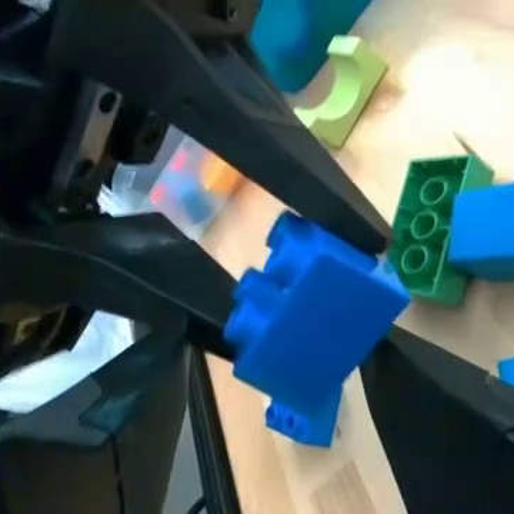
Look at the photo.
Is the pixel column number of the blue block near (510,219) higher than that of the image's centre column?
yes
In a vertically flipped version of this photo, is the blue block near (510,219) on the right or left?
right
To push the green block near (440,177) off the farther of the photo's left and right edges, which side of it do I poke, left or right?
right
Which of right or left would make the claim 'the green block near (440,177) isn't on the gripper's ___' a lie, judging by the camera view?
right
